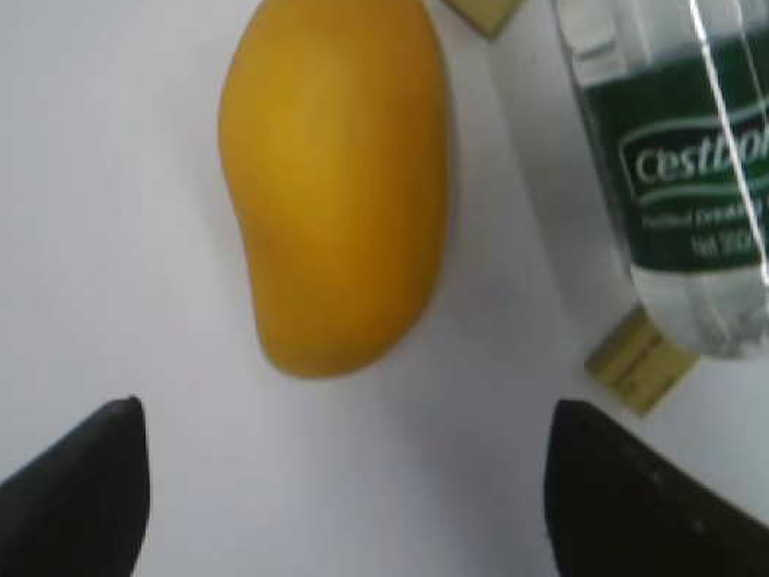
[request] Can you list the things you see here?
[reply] I can see a yellow-orange mango, a clear bottle with a green label, small yellowish blocks, and two dark gripper fingers at the bottom edge.
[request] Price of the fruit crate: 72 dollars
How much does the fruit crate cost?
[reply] The fruit crate costs 72 dollars.
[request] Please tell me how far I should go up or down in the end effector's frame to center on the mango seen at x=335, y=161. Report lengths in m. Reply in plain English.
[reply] Shift 0.032 meters up to line up.
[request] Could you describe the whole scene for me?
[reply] A yellow-orange mango lies on a pale surface, with a clear bottle with a green label to its right. Parts of small yellowish blocks show near the bottle, and two dark gripper fingers reach in from the bottom corners. The picture is a little blurry.
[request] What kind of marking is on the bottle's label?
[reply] The green label has pale lettering printed on it.
